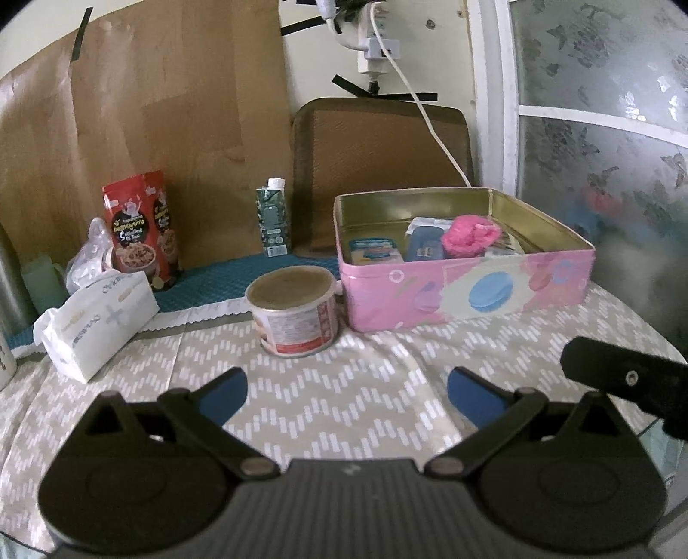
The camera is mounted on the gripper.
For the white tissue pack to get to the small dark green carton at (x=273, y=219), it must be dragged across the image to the right.
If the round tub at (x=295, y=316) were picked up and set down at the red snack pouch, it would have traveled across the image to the left.
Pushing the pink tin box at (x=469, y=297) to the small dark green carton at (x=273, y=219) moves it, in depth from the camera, farther
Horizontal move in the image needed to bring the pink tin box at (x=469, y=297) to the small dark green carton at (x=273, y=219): left.
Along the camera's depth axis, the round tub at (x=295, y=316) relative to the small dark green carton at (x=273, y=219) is closer.
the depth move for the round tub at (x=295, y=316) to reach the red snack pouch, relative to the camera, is farther
